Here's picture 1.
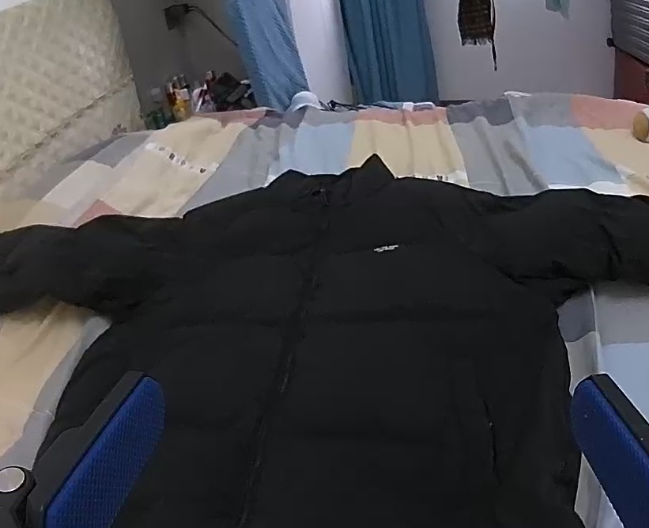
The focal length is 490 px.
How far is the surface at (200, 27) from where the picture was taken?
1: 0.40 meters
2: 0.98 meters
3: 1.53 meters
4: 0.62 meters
3: 1.53 meters
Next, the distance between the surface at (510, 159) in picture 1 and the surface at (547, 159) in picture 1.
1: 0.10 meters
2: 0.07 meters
2: 0.07 meters
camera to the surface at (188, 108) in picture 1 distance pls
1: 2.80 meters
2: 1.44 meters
2: 1.44 meters
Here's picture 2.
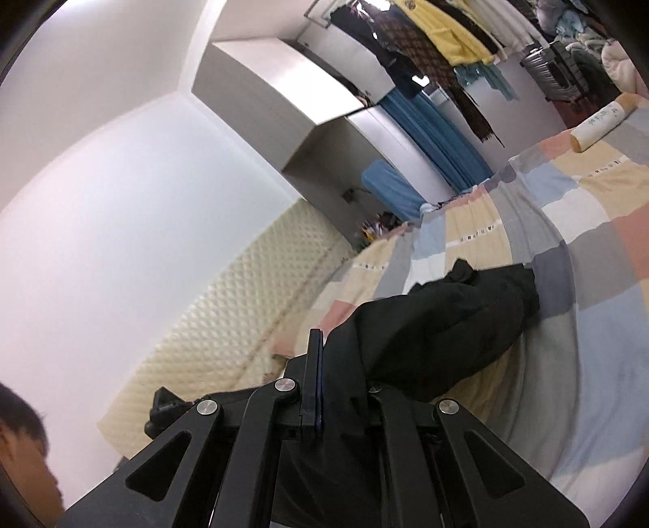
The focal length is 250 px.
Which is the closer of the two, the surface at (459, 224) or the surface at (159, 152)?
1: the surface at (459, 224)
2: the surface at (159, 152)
1: the surface at (459, 224)
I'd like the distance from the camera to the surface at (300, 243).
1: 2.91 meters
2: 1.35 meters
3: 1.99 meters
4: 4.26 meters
2: 1.35 meters
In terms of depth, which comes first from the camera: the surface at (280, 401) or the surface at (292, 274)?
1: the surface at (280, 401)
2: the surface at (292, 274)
1: the surface at (280, 401)
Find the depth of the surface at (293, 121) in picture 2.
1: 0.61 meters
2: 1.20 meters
2: 1.20 meters
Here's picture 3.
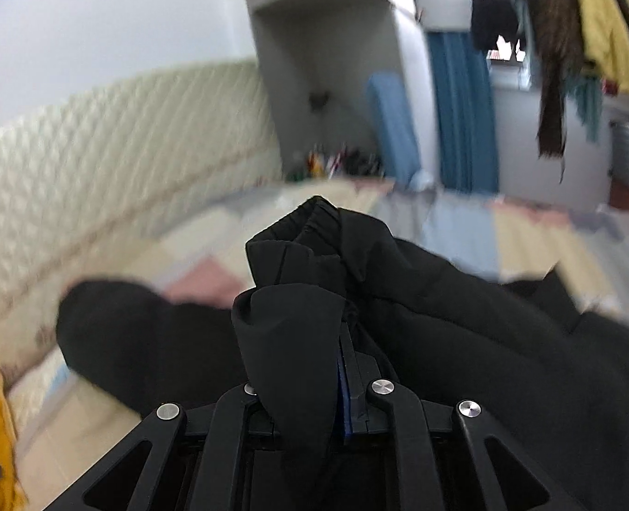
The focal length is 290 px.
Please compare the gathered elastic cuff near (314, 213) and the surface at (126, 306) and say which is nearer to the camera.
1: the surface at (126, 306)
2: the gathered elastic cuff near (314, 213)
2: the gathered elastic cuff near (314, 213)
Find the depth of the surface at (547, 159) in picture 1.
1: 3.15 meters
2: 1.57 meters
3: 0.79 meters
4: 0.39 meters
3: 0.79 meters
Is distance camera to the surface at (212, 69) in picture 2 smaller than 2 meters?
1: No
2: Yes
2: Yes
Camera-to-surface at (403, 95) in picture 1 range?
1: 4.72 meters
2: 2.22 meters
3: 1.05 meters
2: 2.22 meters
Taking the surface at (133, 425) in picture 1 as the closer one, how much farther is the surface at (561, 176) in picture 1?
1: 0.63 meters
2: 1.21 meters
1: 0.63 meters
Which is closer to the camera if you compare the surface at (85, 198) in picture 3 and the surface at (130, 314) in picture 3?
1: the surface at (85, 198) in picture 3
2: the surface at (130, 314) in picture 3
2: the surface at (130, 314) in picture 3
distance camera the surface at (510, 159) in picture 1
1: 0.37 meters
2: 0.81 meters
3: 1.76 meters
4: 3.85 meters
2: 0.81 meters
